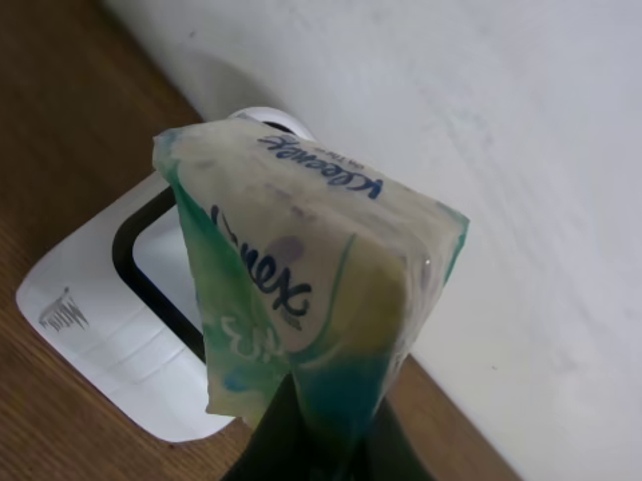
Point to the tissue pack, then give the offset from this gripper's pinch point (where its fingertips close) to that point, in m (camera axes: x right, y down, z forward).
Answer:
[306,254], offset (-0.004, -0.032, -0.025)

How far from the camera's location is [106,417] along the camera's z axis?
7.64 inches

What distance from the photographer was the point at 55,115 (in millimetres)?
217

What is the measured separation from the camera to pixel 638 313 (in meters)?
0.196

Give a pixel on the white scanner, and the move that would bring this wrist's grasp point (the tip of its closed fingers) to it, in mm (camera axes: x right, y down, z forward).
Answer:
(106, 321), offset (-76, -6, 58)

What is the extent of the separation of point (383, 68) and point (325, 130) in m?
0.048

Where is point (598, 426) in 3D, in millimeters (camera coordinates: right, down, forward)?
(166, 112, 255)

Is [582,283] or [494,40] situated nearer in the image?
[494,40]

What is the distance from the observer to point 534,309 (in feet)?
0.743

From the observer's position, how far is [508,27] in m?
0.154

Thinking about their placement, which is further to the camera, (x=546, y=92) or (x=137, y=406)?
(x=137, y=406)

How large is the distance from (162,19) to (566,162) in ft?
0.708

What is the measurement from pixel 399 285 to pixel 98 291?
124mm

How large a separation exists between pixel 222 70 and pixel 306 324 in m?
0.204

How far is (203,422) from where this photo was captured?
0.171m

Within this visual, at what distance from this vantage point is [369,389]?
0.220 ft

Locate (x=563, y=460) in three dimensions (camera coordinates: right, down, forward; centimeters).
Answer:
(16.7, 15.1, 29.3)

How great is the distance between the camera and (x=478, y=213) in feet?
0.685

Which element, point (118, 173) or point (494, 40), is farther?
point (118, 173)
